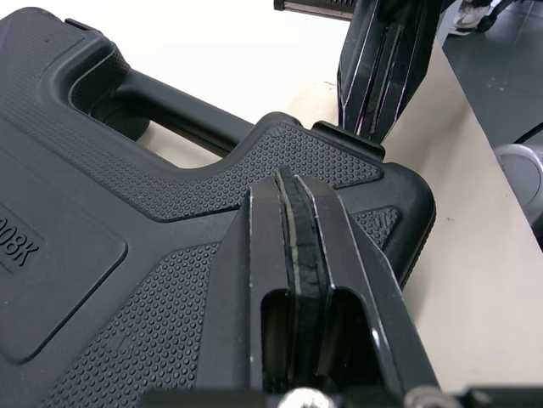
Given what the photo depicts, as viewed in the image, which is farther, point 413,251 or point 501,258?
point 501,258

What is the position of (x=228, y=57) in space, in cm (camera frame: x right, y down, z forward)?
(-2.8, -9.7, 22.3)

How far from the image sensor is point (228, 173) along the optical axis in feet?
0.36

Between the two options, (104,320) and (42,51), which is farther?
(42,51)

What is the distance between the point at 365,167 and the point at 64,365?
100mm

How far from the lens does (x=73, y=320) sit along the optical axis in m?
0.09

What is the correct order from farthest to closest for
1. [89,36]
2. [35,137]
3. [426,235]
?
[89,36] > [35,137] > [426,235]

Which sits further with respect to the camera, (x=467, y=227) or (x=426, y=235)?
(x=467, y=227)

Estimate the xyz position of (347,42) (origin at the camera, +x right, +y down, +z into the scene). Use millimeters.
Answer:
(31, -65, 136)

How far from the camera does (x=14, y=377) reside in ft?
0.28

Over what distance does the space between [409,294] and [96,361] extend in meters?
0.11

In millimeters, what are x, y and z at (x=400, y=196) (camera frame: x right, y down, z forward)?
(38, -2, 99)

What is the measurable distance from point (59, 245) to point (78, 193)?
19mm

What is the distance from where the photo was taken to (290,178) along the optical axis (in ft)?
0.30

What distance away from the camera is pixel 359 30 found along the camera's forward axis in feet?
0.43

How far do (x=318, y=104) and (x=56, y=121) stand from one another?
0.13 metres

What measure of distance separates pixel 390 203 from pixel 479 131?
11.6cm

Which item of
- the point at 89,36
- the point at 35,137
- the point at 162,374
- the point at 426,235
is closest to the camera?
the point at 162,374

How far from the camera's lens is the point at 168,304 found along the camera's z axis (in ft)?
0.29

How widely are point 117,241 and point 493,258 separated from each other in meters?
0.15

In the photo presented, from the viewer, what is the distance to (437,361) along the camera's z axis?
0.395ft

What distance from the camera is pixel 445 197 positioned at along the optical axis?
157 millimetres

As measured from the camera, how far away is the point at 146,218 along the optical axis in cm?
10.5
